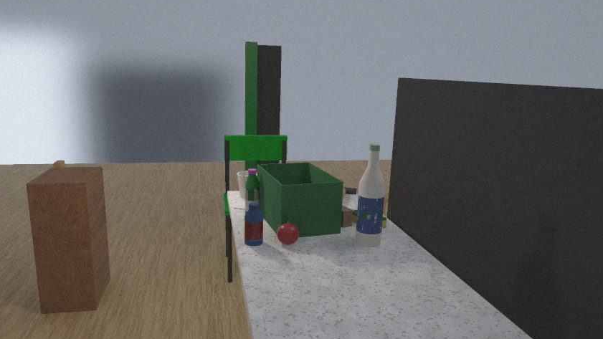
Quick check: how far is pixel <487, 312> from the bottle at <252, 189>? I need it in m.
0.84 meters
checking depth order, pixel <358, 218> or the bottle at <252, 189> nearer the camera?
pixel <358, 218>
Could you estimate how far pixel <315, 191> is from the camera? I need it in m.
1.34 meters
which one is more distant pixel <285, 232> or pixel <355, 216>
pixel <355, 216>
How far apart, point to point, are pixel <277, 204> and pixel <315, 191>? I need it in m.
0.12 meters
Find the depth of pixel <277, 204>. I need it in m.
1.35 meters
